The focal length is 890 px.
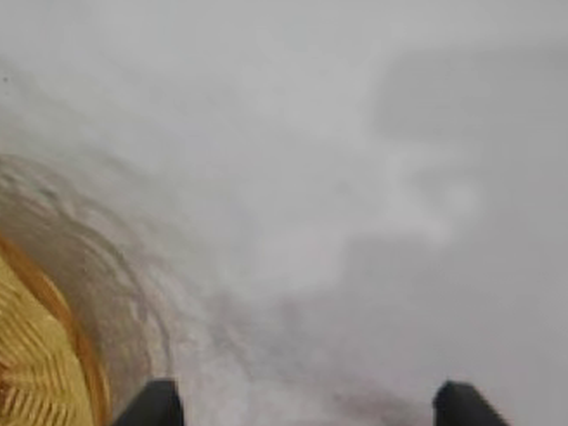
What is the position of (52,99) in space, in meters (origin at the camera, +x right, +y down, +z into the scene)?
(-0.071, -0.035, 0.276)

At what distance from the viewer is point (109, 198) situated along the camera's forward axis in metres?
0.27

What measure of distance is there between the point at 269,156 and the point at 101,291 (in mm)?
67

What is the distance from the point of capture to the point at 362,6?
0.825ft

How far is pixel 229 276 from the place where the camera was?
26.2 centimetres

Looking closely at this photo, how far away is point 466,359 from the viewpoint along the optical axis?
24.4 centimetres

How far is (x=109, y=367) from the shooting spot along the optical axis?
0.891 feet

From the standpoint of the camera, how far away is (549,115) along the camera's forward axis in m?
0.24

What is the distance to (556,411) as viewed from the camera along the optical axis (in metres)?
0.24

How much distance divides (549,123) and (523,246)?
34mm

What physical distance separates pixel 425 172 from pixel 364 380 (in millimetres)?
61

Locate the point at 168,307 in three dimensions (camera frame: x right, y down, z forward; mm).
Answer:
(-34, 28, 267)

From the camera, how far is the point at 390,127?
249 millimetres

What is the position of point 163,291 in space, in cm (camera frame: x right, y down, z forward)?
(-3.6, 2.4, 26.7)

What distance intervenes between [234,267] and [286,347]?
0.03 meters

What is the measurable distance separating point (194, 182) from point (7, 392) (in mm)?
83

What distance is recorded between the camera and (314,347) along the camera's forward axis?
0.837ft

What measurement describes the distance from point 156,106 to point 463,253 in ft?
0.33
